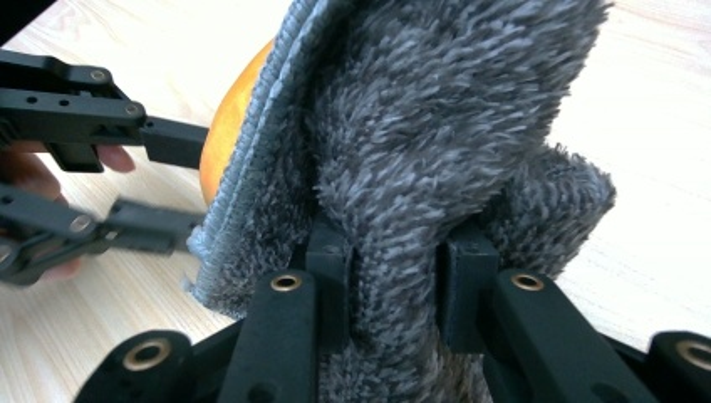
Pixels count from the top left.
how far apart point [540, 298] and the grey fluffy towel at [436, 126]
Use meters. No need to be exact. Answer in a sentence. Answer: The segment joining point [540, 298] and the grey fluffy towel at [436, 126] has a length of 0.04 m.
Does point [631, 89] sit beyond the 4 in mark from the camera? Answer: Yes.
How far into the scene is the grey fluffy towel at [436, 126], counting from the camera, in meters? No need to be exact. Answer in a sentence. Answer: Looking through the camera, the grey fluffy towel at [436, 126] is about 0.07 m away.
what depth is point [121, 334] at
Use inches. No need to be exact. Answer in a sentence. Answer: In this image, the depth of point [121, 334] is roughly 8 in.
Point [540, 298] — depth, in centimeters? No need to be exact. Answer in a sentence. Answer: The camera sees point [540, 298] at a depth of 6 cm.
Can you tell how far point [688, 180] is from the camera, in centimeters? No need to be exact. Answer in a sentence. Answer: Point [688, 180] lies at roughly 17 cm from the camera.
